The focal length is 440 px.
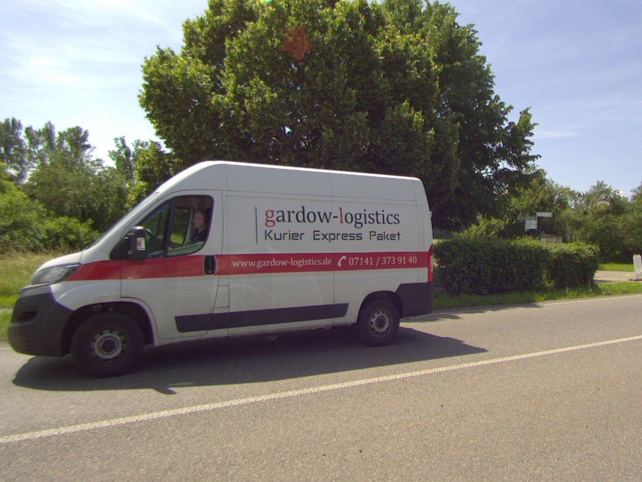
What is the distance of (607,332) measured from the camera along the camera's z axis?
7040 millimetres

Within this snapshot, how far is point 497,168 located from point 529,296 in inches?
498

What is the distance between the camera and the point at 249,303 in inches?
222

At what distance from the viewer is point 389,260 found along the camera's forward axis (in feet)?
21.4

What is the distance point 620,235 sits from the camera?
33.1m

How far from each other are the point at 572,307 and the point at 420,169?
5609 mm

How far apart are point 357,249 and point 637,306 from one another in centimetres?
832

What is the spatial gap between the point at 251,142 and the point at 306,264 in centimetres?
727

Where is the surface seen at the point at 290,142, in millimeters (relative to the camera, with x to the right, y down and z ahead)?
(-831, -2641, 12520)

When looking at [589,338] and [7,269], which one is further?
[7,269]

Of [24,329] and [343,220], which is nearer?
[343,220]

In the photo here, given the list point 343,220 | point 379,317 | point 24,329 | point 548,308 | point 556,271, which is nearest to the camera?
point 343,220

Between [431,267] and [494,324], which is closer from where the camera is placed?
[431,267]

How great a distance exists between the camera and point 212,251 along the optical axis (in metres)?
5.40

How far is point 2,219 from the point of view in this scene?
56.3 feet

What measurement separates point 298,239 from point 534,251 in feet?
33.7

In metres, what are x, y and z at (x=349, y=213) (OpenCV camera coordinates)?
(0.41, -0.37, 6.25)

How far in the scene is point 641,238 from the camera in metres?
36.2

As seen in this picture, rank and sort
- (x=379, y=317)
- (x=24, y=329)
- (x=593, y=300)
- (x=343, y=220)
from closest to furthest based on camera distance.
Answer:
(x=343, y=220)
(x=379, y=317)
(x=24, y=329)
(x=593, y=300)

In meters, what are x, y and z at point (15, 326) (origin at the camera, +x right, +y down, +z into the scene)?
(-4.71, 1.28, 7.41)

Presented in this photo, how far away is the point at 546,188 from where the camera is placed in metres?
30.2

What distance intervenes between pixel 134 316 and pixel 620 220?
123 feet

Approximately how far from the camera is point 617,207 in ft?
118
